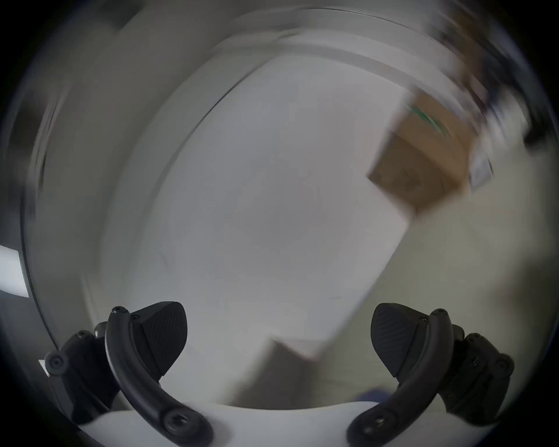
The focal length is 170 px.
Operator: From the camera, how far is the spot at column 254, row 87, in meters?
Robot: 1.744
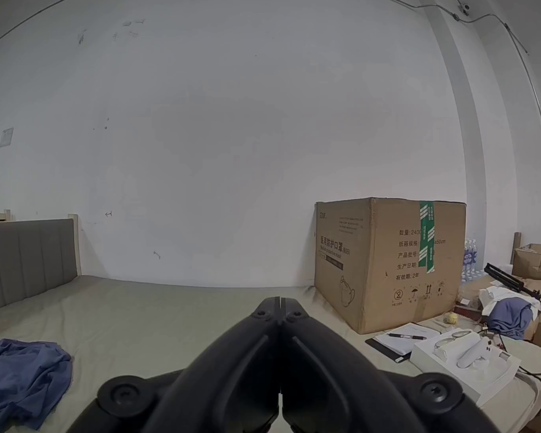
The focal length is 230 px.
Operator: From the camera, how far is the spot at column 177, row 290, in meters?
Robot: 1.096
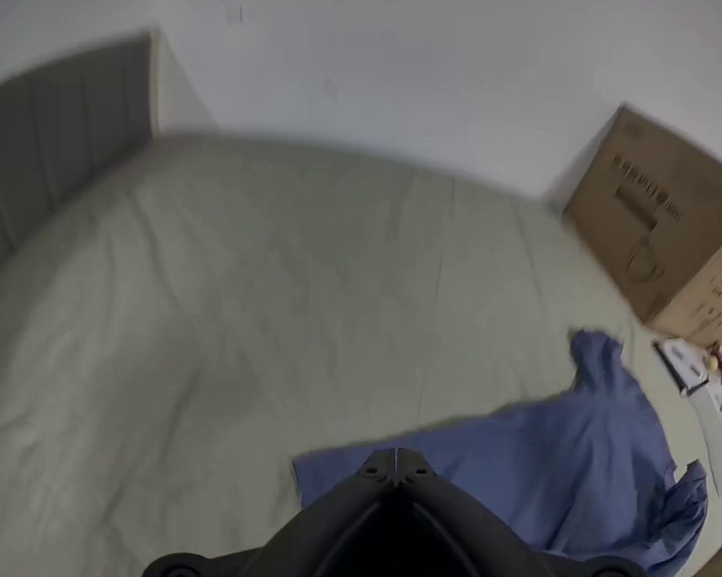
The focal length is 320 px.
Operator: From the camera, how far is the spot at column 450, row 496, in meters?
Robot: 0.070
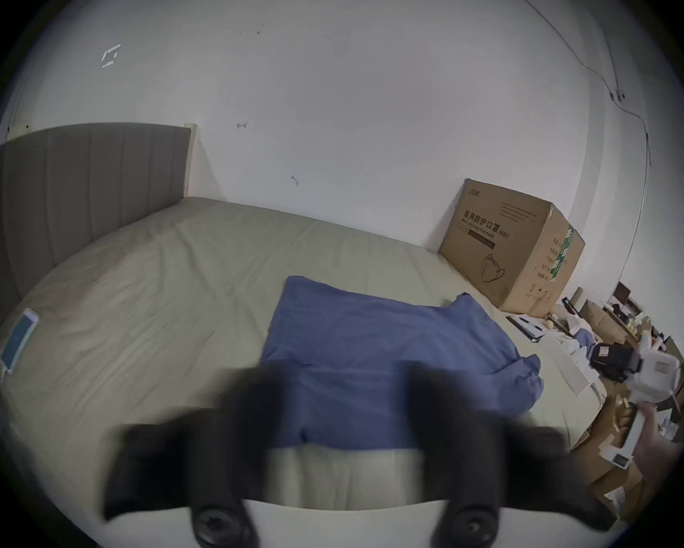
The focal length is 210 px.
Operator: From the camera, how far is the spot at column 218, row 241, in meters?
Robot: 0.565
